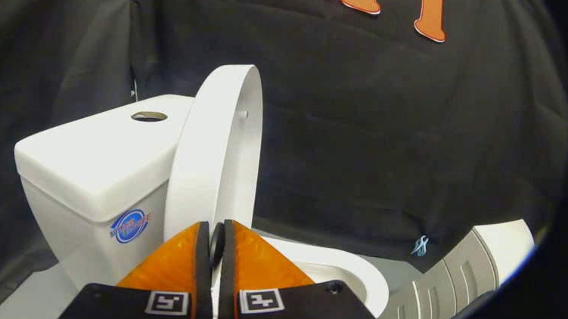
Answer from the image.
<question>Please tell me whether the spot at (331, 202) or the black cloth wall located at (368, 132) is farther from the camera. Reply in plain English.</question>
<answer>Of the pair the spot at (331, 202) and the black cloth wall located at (368, 132), the one farther out is the spot at (331, 202).</answer>
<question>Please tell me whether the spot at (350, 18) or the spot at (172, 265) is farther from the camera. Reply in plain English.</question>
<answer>Of the pair the spot at (350, 18) and the spot at (172, 265), the one farther out is the spot at (350, 18).</answer>
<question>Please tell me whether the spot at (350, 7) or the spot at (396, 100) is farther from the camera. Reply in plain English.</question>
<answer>Of the pair the spot at (350, 7) and the spot at (396, 100), the one farther out is the spot at (396, 100).</answer>
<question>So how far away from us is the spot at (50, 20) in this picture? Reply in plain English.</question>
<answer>The scene depth at the spot at (50, 20) is 43.2 centimetres.</answer>
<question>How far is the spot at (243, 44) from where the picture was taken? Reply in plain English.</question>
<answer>In this image, the depth of the spot at (243, 44) is roughly 86.6 centimetres.</answer>
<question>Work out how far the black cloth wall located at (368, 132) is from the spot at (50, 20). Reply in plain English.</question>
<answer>A string stretched from the black cloth wall located at (368, 132) to the spot at (50, 20) would measure 134.3 centimetres.</answer>
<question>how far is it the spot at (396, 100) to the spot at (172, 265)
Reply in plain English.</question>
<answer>The real-world distance between the spot at (396, 100) and the spot at (172, 265) is approximately 101.4 centimetres.</answer>
